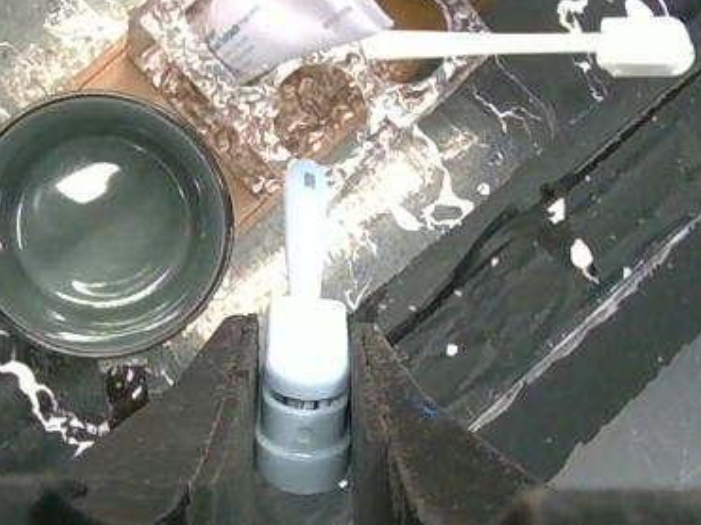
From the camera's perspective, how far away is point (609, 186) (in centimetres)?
46.2

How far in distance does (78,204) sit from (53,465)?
12.8 cm

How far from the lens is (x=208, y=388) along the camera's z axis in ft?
0.352

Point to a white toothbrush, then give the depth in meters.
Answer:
[512, 48], 0.290 meters

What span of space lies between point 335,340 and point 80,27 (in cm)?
29.6

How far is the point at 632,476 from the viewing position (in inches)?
18.73

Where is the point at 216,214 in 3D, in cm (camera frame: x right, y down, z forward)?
(-4.8, -1.7, 28.7)

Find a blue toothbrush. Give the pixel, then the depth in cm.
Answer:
(303,350), 12.8 cm

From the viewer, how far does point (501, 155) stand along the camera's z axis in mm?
437

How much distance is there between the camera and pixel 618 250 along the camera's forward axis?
1.527 ft

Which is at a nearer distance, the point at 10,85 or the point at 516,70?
the point at 10,85

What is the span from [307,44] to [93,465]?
178 millimetres

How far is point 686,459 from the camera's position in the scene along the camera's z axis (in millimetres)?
486

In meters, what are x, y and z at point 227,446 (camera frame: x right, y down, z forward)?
(-0.014, 0.020, 0.090)

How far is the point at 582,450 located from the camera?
46.4cm

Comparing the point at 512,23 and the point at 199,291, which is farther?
the point at 512,23

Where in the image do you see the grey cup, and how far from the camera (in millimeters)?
[97,223], 349 millimeters

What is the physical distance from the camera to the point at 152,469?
0.081 metres

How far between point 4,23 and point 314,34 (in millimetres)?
201

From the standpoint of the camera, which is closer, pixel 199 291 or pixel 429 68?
pixel 199 291
